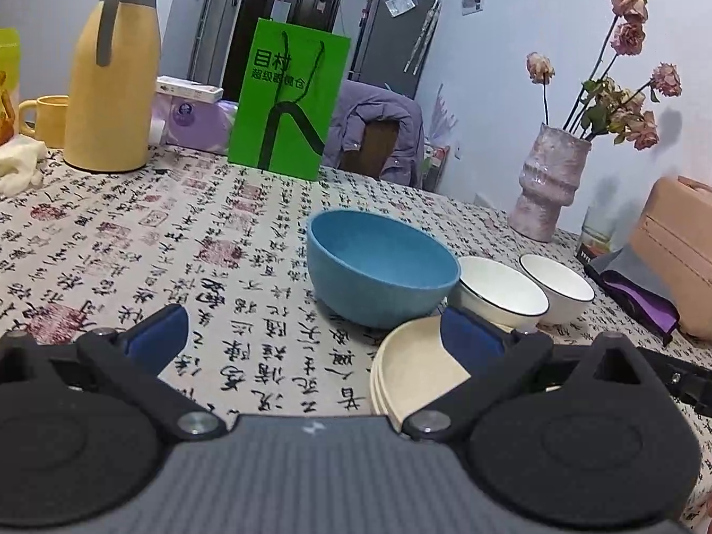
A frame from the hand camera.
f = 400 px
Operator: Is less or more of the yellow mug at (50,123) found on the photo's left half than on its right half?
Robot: more
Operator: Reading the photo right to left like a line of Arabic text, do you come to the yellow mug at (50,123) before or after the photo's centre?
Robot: after
